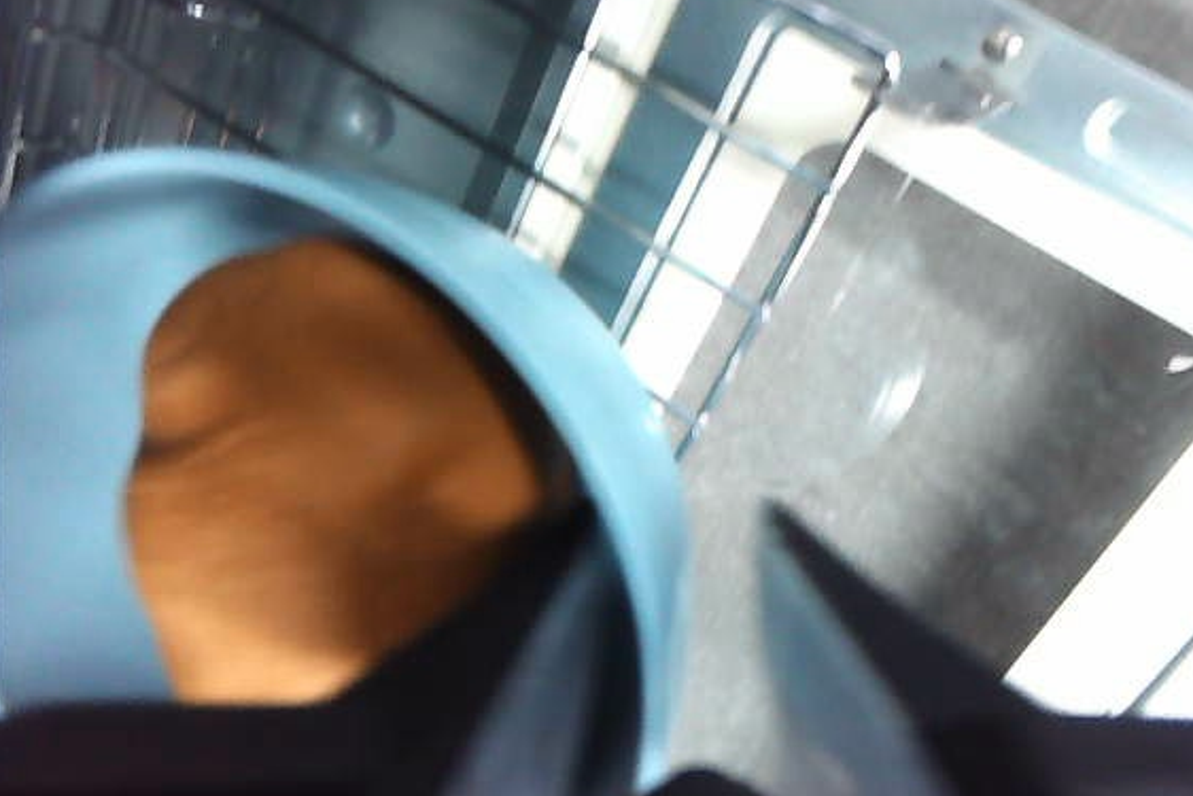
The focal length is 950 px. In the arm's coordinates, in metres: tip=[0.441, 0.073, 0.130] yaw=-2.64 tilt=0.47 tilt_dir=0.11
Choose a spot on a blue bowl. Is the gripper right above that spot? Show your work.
Blue bowl: pixel (631, 470)
Spot straight below the gripper: (686, 521)
Gap right in the image ≈ 0.001 m
Gap up in the image ≈ 0.013 m
Image right, in the arm's axes = (cos(yaw), sin(yaw)) = (cos(-2.64), sin(-2.64)) = (-0.877, -0.481)
Image up, in the arm's axes = (-sin(yaw), cos(yaw)) = (0.481, -0.877)
Move = gap right × image right + gap up × image up = 0.001 × (-0.877, -0.481) + 0.013 × (0.481, -0.877) = (0.005, -0.012) m
Target = tip + move = (0.441, 0.073) + (0.005, -0.012) = (0.446, 0.061) m
Length of the move = √(0.005² + (-0.012)²) = 0.013 m
Lined up (within 0.02 m)? 0.013 < 0.02, so yes
